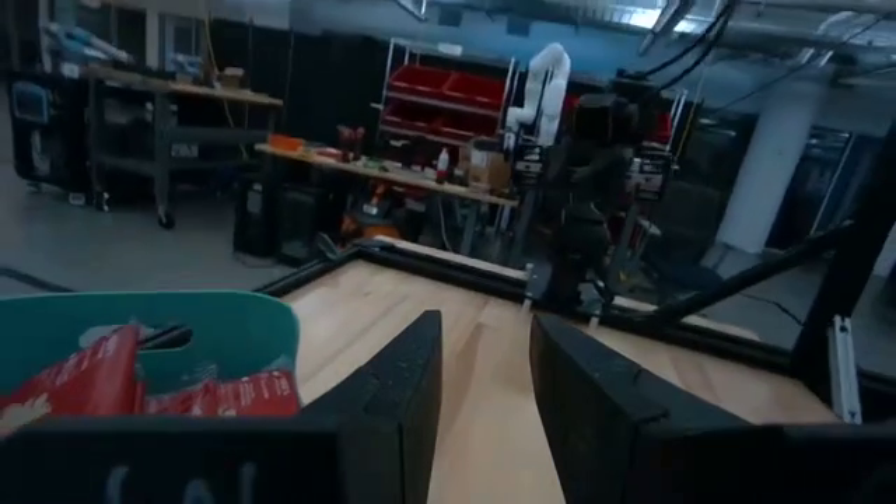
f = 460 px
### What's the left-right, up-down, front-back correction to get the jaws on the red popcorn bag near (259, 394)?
left: 124 mm, then down: 112 mm, then forward: 126 mm

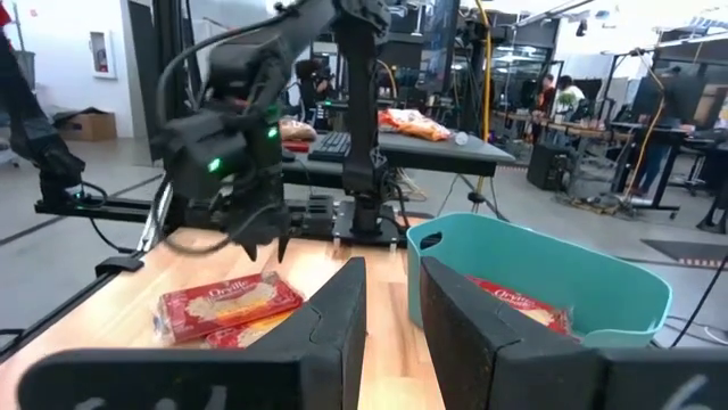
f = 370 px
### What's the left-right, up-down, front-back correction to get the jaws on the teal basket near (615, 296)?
right: 292 mm, then down: 195 mm, then forward: 272 mm

